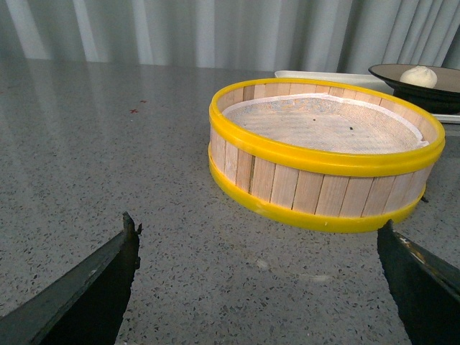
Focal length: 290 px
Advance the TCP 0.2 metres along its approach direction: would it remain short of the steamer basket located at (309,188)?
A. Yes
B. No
B.
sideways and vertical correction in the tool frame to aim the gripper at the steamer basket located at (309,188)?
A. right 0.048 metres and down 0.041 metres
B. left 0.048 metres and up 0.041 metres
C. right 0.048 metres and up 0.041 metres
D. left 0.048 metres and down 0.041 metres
A.
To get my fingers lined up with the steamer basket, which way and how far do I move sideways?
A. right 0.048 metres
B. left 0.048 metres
A.
